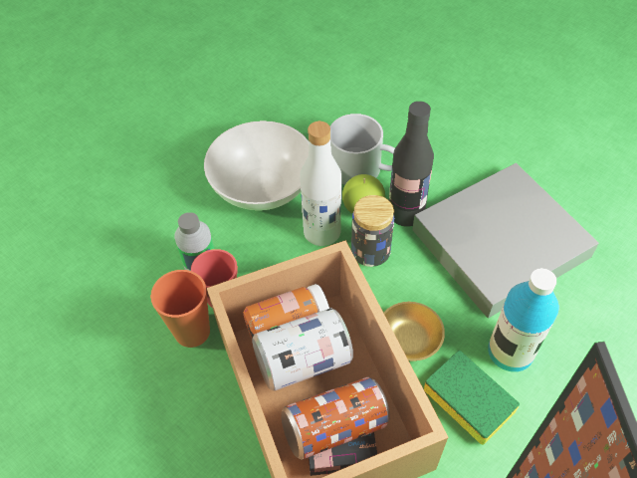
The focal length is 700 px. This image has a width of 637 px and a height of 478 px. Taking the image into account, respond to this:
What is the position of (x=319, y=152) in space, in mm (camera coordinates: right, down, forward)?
(2, -117, 950)

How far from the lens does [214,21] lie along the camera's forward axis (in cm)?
143.7

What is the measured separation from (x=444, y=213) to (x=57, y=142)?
69.6 cm

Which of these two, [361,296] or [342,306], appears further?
[342,306]

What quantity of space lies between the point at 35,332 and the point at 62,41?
669 millimetres

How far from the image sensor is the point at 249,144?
3.929 feet

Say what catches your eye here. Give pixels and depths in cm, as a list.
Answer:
- bottle (192, 238): 100.7 cm
- sponge (471, 396): 92.2 cm
- mug (357, 139): 120.4 cm

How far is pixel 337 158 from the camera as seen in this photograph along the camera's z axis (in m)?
1.134

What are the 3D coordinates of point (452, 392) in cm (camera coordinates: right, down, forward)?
(17.8, 20.4, 92.6)

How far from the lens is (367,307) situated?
2.991ft

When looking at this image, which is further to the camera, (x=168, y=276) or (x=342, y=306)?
(x=342, y=306)

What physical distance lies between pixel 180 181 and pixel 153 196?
5.2 cm

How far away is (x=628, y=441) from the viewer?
0.483 metres

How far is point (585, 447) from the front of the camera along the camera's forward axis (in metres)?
0.557

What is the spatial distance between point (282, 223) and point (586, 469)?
0.669 meters

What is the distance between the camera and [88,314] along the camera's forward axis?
1042 mm

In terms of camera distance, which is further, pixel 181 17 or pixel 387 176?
pixel 181 17

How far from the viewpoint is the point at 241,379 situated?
0.846 meters
